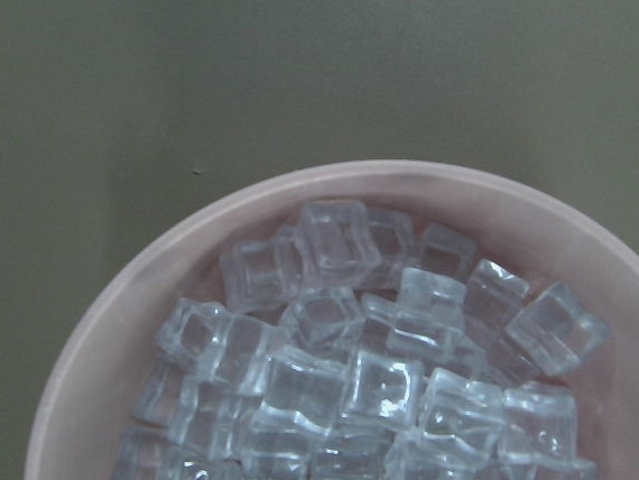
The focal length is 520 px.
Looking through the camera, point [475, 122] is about 9.2 inches away.
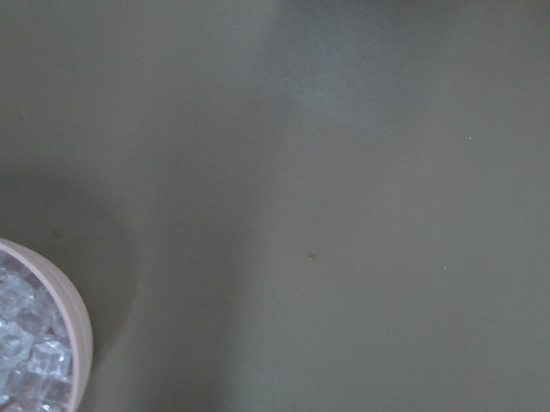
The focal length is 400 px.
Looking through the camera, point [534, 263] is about 14.8 inches away.
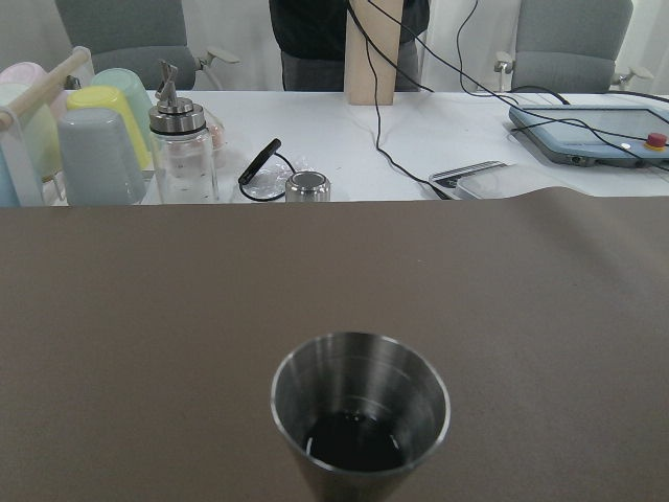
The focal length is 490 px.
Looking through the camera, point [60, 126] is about 17.3 inches away.
